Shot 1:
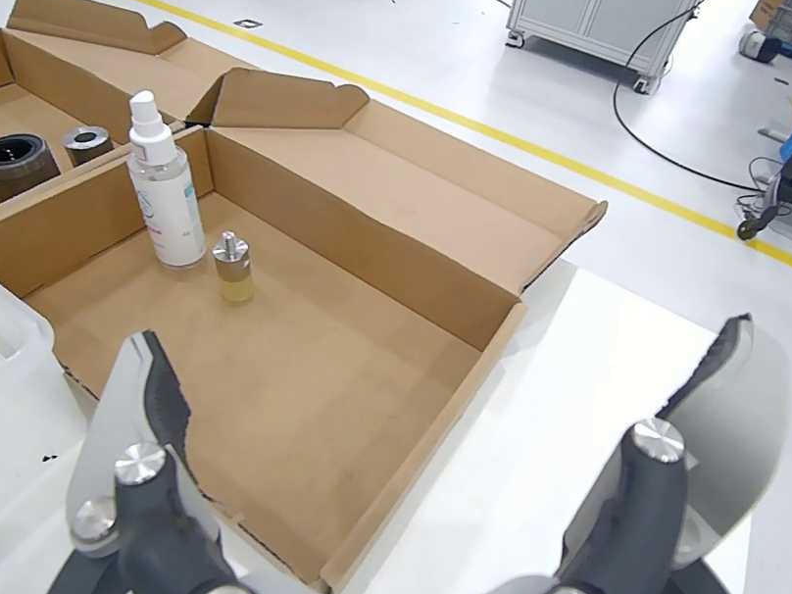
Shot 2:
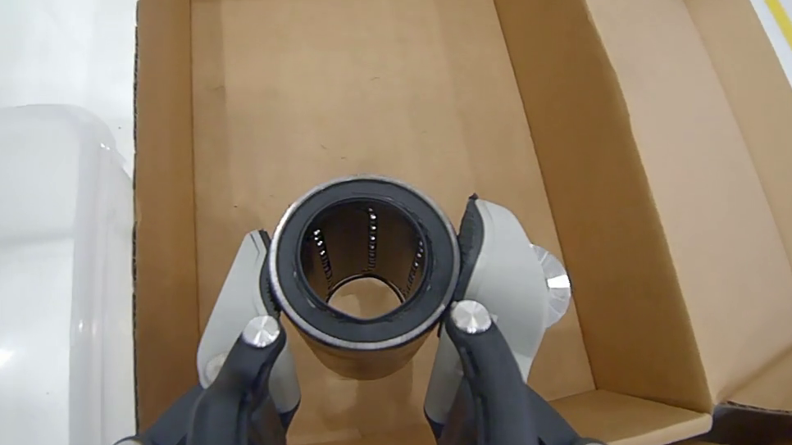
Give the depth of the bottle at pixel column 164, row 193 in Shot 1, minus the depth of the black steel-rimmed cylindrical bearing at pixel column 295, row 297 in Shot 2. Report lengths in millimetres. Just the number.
235
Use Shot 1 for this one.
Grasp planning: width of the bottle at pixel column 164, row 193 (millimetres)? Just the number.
41
